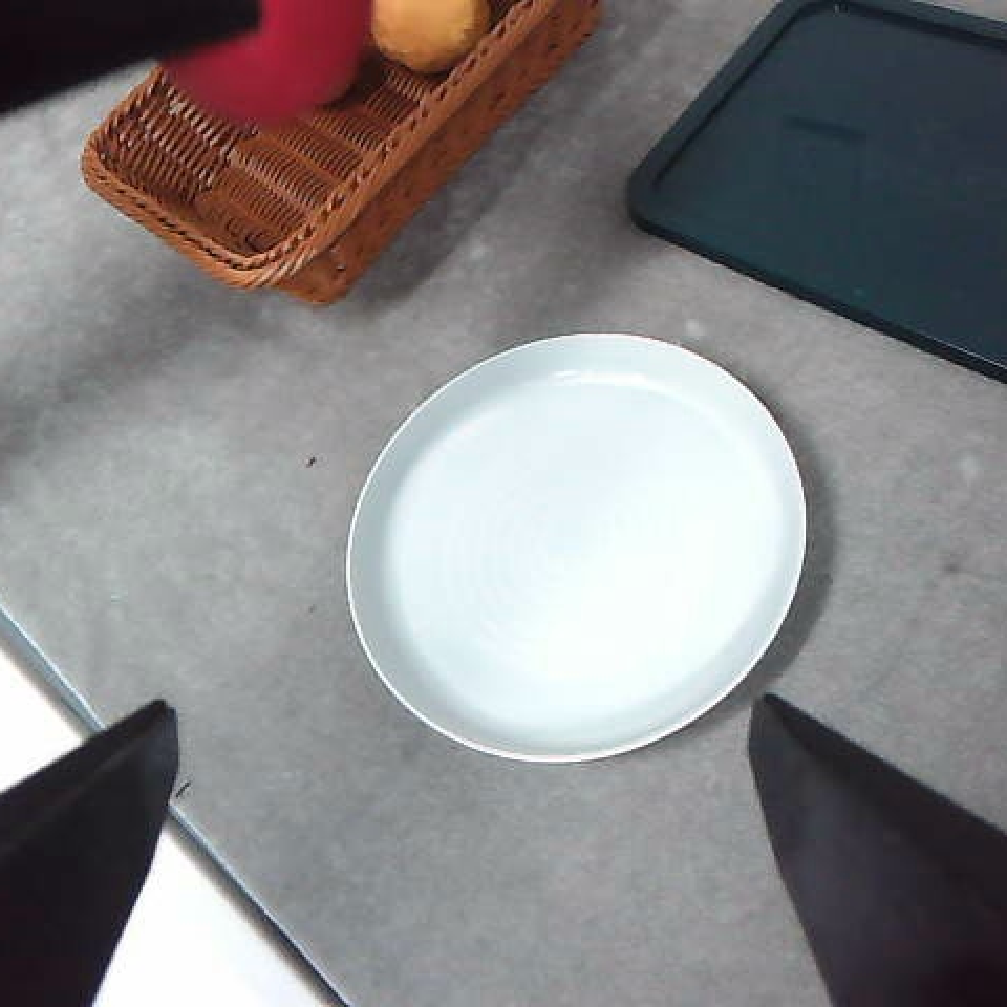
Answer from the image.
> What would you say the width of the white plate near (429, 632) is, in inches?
7.3 inches
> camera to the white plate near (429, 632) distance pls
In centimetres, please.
39.2 centimetres
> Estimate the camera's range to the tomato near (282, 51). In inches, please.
10.6 inches
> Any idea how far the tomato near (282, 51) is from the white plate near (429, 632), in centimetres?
22.2 centimetres
